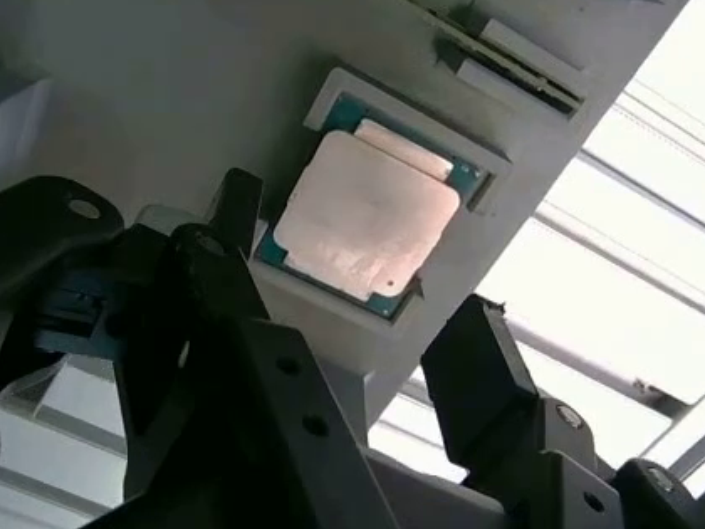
Estimate depth: the surface at (37, 447). Measure in mm.
Answer: 249
From the surface at (678, 192), how far is the surface at (284, 187)? Measure in mm.
Answer: 121
The surface at (546, 173) from the surface at (141, 202), distance? Measure in mm.
Answer: 120
distance camera the surface at (546, 173)
Measure in mm.
Answer: 199
What's the depth of the surface at (447, 81) in this frame? Measure in mm.
Answer: 186
For this photo, is the surface at (284, 187) or the surface at (257, 370) closer to the camera?
Answer: surface at (257, 370)
